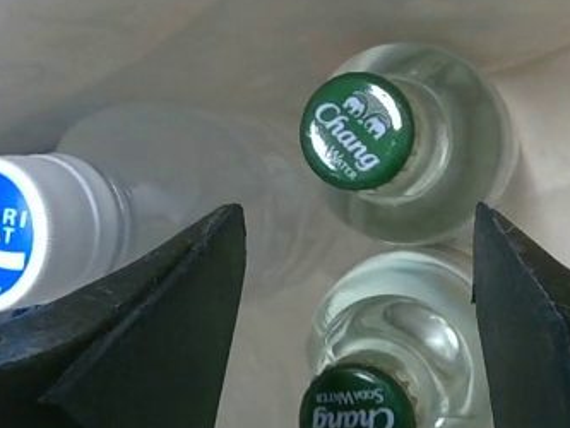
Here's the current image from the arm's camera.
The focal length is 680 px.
Question: If you crop this photo from the top edge downward, is the bottle cap near (21,230) the last of the two to be cut away, compared with the green cap near (356,422)?
A. no B. yes
Answer: A

Question: Which side of the green cap near (356,422), left or right as the camera sees it, would you poke so that it slides farther from the bottle cap near (21,230)?
A. right B. left
Answer: B

Question: Would panning the wrist camera slightly right bring the green-capped bottle near (394,398) nearer the image centre?
A. no B. yes
Answer: B

Question: Numbering the items starting from the image's left edge, which gets number 1, the green cap near (356,422) or the bottle cap near (21,230)?
A. the green cap B. the bottle cap
Answer: B

